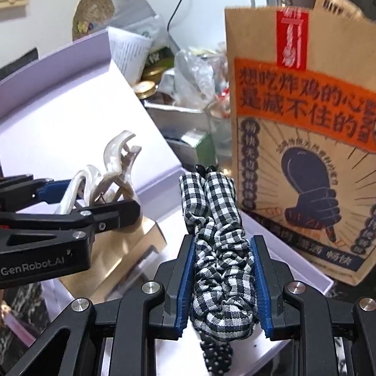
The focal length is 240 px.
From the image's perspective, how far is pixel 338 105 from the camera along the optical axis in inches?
4.48

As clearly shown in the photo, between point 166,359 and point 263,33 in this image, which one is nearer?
point 263,33

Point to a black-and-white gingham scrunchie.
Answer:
(219, 243)

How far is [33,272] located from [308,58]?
0.181 meters

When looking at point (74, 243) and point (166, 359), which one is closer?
point (74, 243)

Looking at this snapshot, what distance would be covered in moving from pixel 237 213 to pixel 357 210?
10.2 cm

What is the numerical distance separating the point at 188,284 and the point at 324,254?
16.7 centimetres

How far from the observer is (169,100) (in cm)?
39.2

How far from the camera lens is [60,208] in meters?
0.165

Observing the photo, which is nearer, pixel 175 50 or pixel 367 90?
pixel 367 90

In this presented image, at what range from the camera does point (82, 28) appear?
0.448m

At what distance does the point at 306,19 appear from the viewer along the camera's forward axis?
9.5 centimetres

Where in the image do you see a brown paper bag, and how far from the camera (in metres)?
(337, 131), 0.124 metres

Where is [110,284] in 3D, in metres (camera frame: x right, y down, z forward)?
(-0.067, 0.080, 0.181)

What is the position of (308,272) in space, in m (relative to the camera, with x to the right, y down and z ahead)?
(0.100, 0.074, 0.176)

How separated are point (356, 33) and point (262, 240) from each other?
4.69 inches

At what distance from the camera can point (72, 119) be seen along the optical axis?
29.3cm

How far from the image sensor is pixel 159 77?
458 millimetres

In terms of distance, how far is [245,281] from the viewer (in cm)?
9.1
